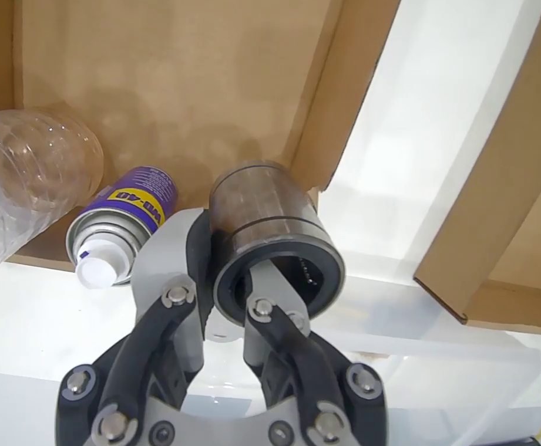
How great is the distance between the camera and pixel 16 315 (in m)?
0.232

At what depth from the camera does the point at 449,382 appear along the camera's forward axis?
294mm

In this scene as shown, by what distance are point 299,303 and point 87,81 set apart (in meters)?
0.194

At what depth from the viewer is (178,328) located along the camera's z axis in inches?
3.24

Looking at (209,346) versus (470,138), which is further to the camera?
(209,346)

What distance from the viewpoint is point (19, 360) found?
0.252m

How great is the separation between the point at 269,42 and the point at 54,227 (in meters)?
0.192

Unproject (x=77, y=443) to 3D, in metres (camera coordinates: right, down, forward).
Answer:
(-0.044, 0.051, 0.054)

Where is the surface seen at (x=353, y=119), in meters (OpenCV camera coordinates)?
(0.042, -0.053, 0.152)

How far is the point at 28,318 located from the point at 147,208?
21.7cm

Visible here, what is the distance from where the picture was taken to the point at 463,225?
0.249m

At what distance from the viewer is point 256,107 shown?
20.2cm

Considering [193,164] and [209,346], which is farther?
[209,346]

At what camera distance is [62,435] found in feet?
0.181

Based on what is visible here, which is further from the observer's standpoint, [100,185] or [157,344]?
[100,185]

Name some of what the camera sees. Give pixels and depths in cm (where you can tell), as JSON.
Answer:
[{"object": "spray can", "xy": [127, 211], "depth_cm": 13.1}, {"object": "bearing", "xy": [263, 211]}]

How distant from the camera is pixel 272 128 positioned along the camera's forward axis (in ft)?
0.686

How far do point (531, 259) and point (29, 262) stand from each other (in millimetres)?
447
